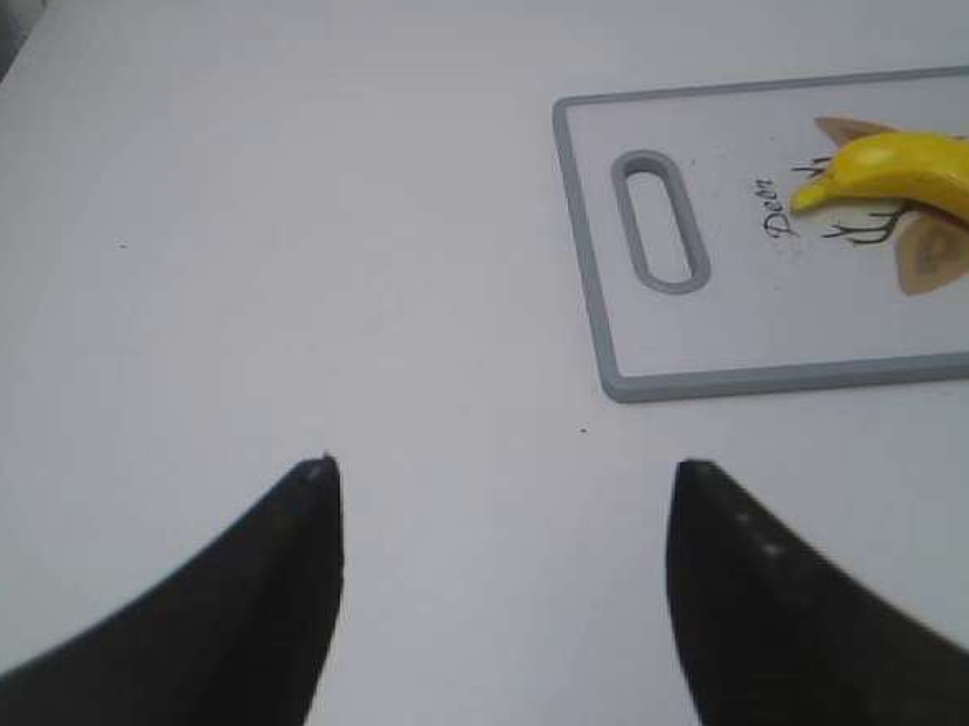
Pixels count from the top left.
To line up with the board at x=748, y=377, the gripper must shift right.
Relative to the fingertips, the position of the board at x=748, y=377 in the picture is higher.
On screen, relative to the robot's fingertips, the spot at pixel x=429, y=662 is lower.
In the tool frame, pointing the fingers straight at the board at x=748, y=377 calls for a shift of 4.7 in to the right and 3.7 in down.
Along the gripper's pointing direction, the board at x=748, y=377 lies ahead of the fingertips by 9.8 in.
